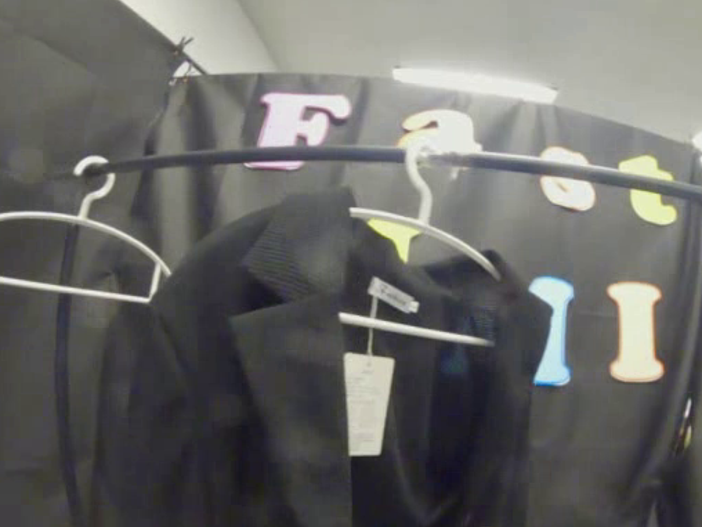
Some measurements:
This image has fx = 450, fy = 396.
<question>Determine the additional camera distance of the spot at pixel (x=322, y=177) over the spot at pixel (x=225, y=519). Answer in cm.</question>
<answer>96.3</answer>
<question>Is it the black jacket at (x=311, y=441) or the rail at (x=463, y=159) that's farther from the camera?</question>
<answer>rail</answer>
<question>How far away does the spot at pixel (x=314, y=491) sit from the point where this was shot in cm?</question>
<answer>22.7</answer>
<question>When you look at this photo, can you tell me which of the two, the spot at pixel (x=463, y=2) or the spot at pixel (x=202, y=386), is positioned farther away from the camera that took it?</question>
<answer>spot at pixel (x=463, y=2)</answer>
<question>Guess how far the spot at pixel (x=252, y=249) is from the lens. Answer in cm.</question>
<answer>27.0</answer>
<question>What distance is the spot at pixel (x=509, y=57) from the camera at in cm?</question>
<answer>268.6</answer>
